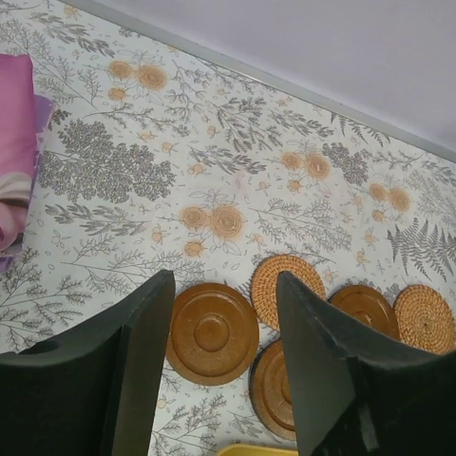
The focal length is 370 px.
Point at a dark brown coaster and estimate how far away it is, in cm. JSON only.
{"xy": [213, 341], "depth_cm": 40.2}
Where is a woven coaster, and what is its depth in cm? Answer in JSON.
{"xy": [426, 320], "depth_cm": 50.6}
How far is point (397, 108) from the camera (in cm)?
59.3
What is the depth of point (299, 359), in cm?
10.3
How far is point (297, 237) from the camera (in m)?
0.486
